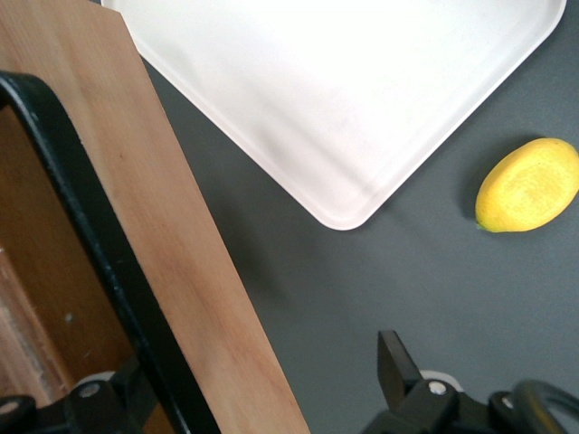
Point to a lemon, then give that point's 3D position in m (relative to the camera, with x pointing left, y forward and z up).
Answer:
(526, 184), at (-0.179, 0.265, 0.025)

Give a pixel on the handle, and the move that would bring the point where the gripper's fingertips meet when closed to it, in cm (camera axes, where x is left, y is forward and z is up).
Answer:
[109, 257], offset (4.6, -5.1, 4.1)

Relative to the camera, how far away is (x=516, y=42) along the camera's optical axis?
0.889 feet

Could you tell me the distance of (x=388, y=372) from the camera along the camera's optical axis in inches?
4.62

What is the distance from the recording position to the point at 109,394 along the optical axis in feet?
0.32

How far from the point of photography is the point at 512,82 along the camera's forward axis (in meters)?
0.28

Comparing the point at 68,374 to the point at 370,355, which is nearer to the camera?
the point at 68,374

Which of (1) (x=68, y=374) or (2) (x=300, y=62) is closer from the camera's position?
(1) (x=68, y=374)

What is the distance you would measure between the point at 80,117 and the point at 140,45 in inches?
12.00

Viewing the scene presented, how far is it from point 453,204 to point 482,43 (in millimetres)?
135

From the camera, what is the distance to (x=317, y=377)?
16.96 inches

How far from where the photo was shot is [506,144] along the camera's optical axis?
11.53 inches

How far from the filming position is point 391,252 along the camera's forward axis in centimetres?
35.4

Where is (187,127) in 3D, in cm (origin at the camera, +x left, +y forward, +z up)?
(12.1, 39.7, 10.2)

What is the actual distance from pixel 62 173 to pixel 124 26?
13.3 cm

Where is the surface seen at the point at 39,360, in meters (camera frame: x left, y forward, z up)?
(0.123, 0.167, -0.069)

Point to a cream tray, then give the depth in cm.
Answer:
(344, 81), 32.3 cm

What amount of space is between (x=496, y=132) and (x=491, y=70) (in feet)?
0.17

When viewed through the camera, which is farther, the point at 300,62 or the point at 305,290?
the point at 305,290

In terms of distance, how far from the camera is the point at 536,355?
1.085 ft
